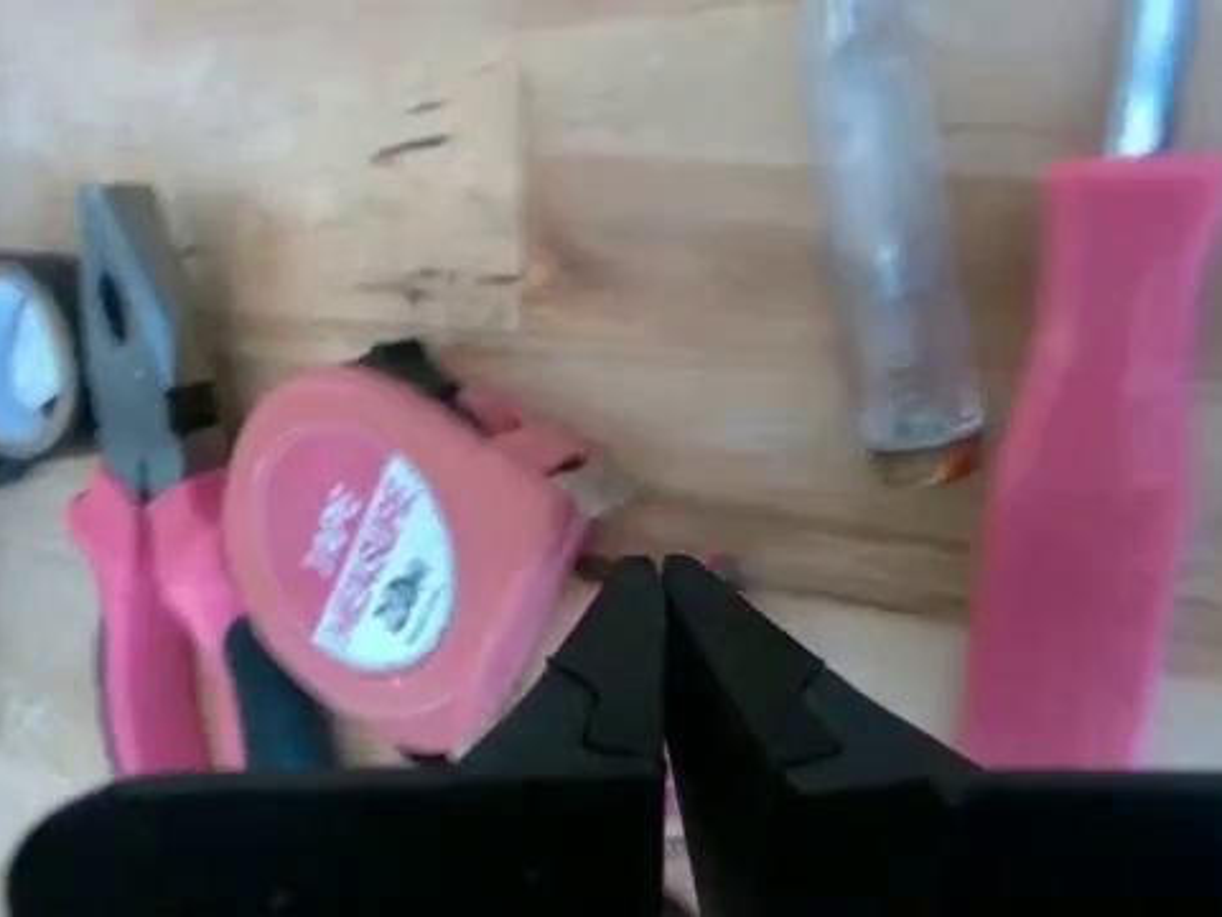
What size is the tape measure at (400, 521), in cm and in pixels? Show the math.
Actual size ≈ 5.6 cm
Edges: (302, 684), (480, 390)
Apparent size = √((480 − 302)² + (684 − 390)²) = 344 px
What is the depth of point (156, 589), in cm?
16.5
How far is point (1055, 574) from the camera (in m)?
0.10
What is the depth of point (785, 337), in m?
0.11
